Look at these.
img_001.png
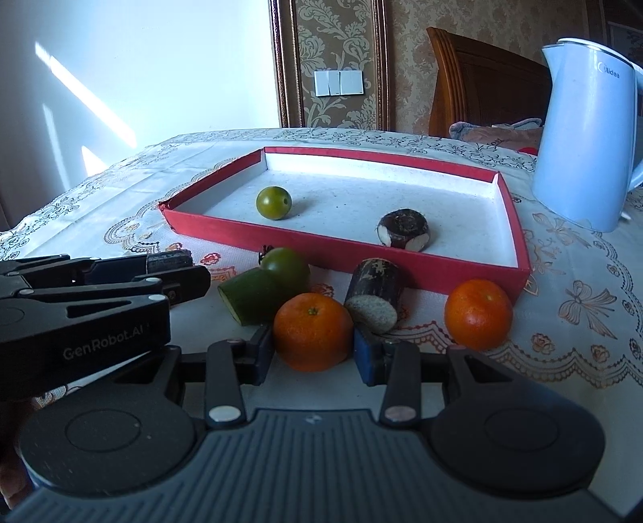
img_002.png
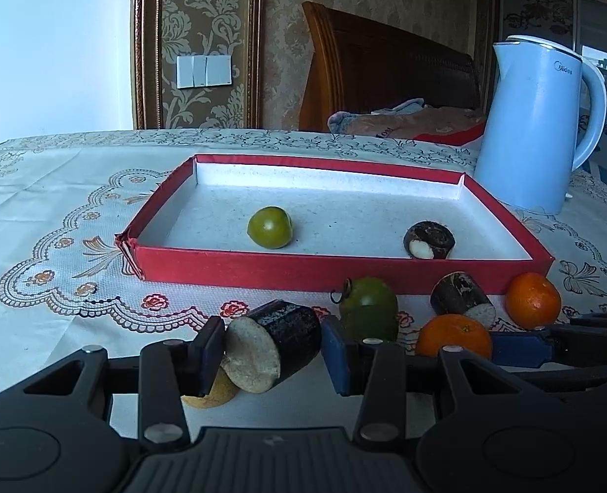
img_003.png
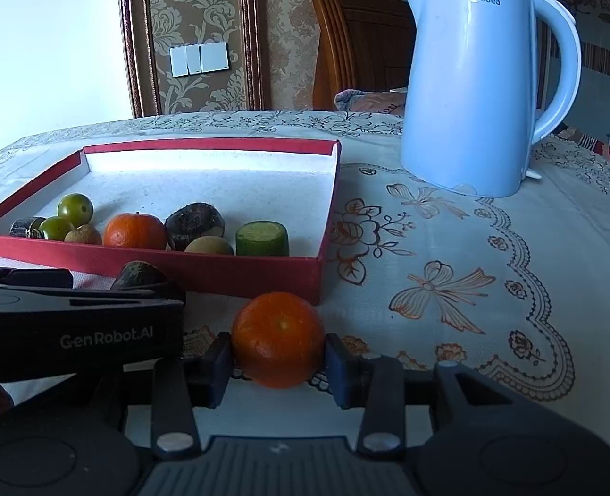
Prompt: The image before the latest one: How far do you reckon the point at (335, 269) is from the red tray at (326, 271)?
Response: approx 0.6 centimetres

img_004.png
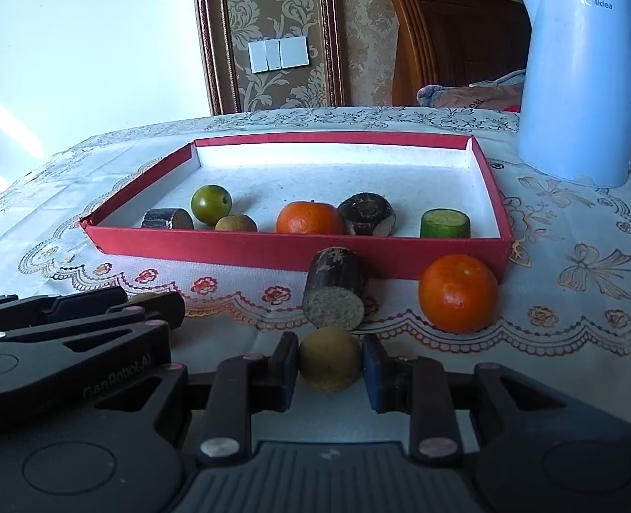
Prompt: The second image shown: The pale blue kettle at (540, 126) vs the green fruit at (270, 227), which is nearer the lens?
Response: That's the green fruit.

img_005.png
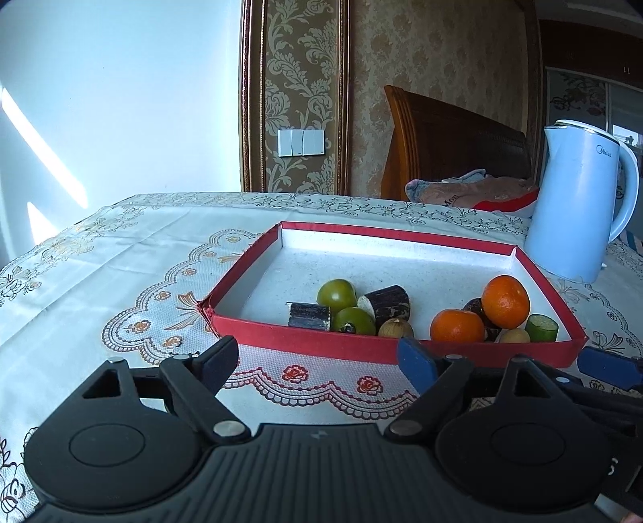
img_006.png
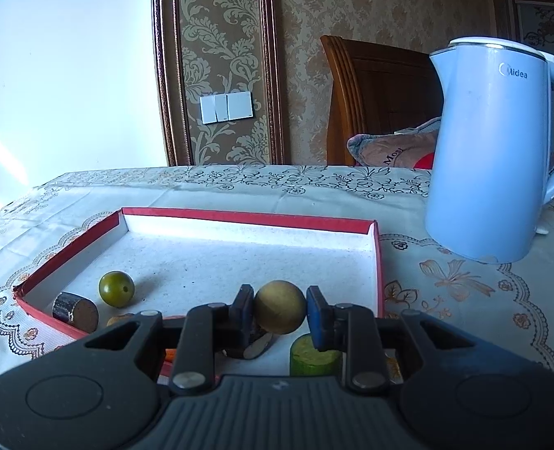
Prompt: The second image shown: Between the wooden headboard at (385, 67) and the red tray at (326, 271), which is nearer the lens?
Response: The red tray is the nearer one.

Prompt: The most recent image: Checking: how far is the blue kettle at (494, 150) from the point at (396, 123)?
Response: The distance is about 109.0 centimetres.

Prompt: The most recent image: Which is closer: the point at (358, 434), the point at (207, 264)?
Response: The point at (358, 434), by the look of it.

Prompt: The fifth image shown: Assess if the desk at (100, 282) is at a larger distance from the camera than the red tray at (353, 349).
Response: yes

